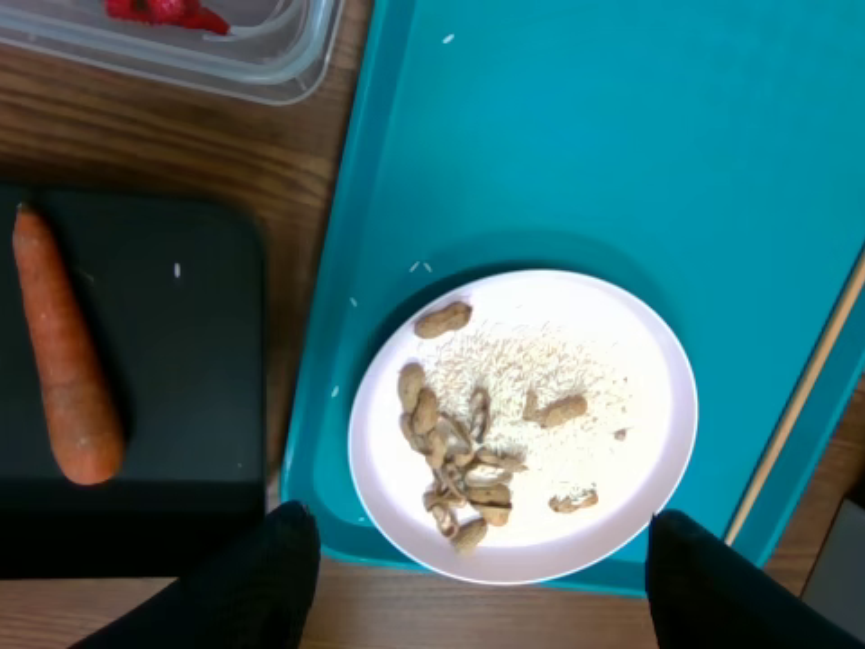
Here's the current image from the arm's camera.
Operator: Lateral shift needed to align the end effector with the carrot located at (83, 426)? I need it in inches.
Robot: 7.2 to the left
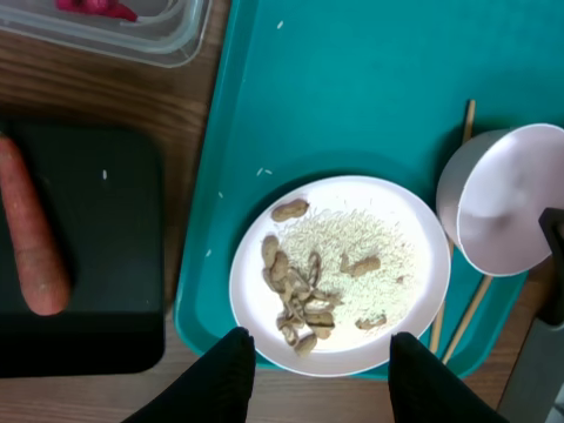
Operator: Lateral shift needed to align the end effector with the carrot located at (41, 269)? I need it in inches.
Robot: 7.7 to the left
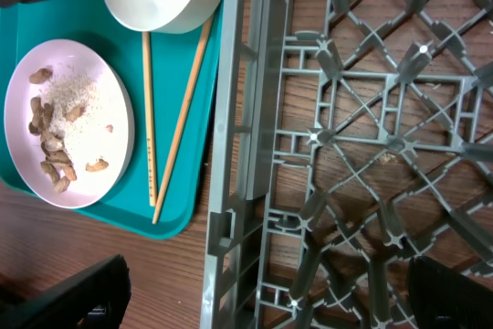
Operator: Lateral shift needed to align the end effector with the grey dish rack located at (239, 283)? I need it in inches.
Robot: 1.0 to the left
